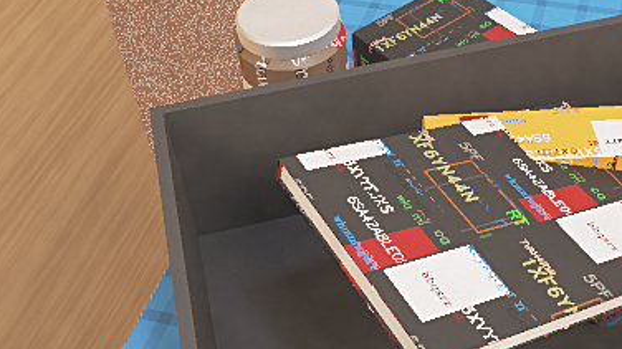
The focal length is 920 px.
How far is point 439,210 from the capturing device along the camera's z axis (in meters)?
0.484

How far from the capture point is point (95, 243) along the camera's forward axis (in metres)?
1.183

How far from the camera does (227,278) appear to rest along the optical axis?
0.635m

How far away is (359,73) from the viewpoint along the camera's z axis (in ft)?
1.943

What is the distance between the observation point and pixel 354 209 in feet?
1.555

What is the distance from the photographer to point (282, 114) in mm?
602

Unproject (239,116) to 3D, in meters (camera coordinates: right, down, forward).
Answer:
(-0.046, -0.037, 0.596)

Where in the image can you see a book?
(493,239)

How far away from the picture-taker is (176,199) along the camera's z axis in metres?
0.534

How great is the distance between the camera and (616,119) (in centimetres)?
55.6
